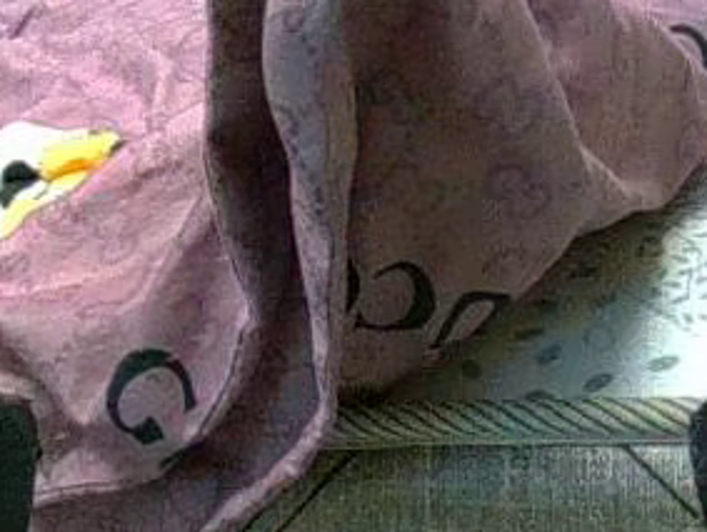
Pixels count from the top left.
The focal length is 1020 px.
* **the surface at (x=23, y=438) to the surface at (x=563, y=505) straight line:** 7.8 inches
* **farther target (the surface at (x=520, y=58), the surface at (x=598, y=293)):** the surface at (x=598, y=293)
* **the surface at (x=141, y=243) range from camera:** 12.0 inches
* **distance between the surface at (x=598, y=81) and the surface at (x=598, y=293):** 2.6 inches
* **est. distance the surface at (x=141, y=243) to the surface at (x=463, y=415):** 4.3 inches
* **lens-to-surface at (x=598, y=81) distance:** 10.8 inches
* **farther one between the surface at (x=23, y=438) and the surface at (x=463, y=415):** the surface at (x=463, y=415)
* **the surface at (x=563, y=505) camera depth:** 10.6 inches
